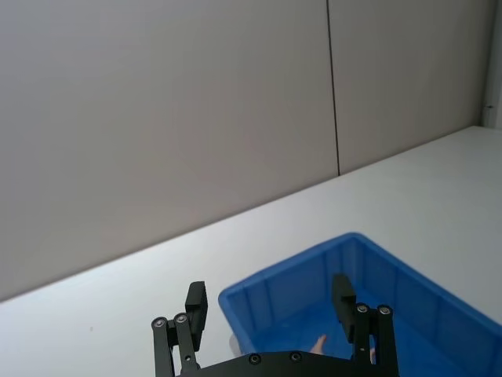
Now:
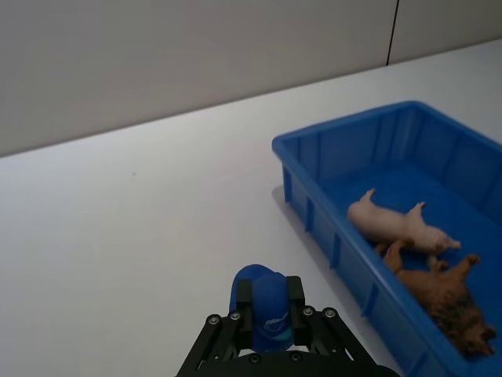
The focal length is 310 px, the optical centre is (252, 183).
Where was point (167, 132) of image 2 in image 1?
[129, 273]
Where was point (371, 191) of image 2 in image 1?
[322, 338]
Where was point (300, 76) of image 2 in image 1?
[259, 198]
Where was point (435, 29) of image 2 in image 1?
[376, 140]
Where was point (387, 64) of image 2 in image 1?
[338, 174]
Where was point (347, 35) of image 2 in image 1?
[296, 157]
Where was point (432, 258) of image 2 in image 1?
out of view
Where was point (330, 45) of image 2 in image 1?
[282, 167]
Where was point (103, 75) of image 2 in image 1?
[65, 227]
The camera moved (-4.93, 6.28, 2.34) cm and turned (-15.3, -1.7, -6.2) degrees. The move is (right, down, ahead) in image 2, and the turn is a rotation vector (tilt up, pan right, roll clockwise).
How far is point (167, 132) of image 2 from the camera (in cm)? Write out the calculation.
Same point in image 1: (129, 273)
Lens distortion: small
Corrected for the turn = (129, 273) rotated by (15.3, 1.7, 6.2) degrees = (139, 175)
Parallax in y = 175 − 132 = 43 px
Pixels from centre = 175 − 183 = -8 px
Depth = (focal length × move down − pixels from centre × move ahead) ÷ parallax = (310 × 6.28 − (-8) × 2.34) ÷ 43 = (1946.8 − (-18.72)) ÷ 43 = 1965.52 ÷ 43 = 45.7 cm
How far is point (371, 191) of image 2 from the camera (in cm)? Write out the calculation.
Same point in image 1: (322, 338)
Lens distortion: small
Corrected for the turn = (322, 338) rotated by (15.3, 1.7, 6.2) degrees = (313, 252)
Parallax in y = 252 − 191 = 61 px
Pixels from centre = 252 − 183 = 69 px
Depth = (focal length × move down − pixels from centre × move ahead) ÷ parallax = (310 × 6.28 − 69 × 2.34) ÷ 61 = (1946.8 − 161.46) ÷ 61 = 1785.34 ÷ 61 = 29.3 cm
